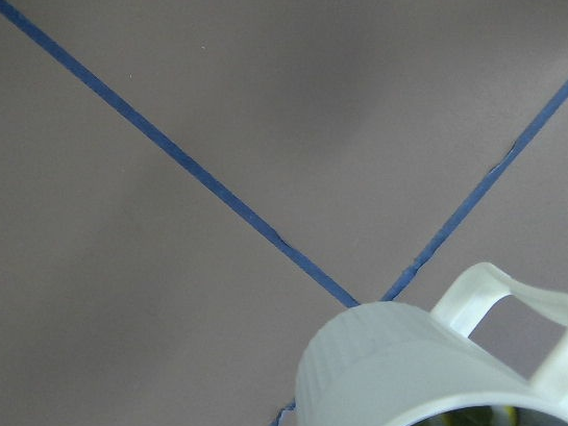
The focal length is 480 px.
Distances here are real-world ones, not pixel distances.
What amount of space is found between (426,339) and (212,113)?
0.283m

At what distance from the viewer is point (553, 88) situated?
0.417 m

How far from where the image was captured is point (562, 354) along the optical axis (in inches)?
5.92

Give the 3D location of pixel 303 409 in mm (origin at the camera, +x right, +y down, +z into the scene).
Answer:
(6, 63, 155)

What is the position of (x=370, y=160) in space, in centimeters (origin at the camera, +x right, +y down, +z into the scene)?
(7.2, -4.3, 40.6)

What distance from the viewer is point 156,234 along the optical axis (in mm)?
392

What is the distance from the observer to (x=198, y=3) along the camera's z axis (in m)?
0.384

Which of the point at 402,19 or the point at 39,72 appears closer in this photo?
the point at 39,72

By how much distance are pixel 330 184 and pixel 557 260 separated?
21.2 cm

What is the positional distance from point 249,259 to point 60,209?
0.156 meters

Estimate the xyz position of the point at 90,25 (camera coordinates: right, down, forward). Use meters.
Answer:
(-0.151, -0.146, 0.377)

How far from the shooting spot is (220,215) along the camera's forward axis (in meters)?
0.396

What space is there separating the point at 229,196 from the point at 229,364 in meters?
0.141

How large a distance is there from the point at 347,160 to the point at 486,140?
0.395 feet

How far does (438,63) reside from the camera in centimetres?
40.6

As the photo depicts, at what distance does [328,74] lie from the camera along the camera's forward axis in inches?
15.65

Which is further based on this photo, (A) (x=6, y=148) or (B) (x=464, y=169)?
(B) (x=464, y=169)

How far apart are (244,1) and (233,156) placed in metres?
0.123

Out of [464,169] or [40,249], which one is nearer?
[40,249]

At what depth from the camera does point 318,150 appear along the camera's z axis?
0.401 m

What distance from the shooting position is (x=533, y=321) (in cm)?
42.9
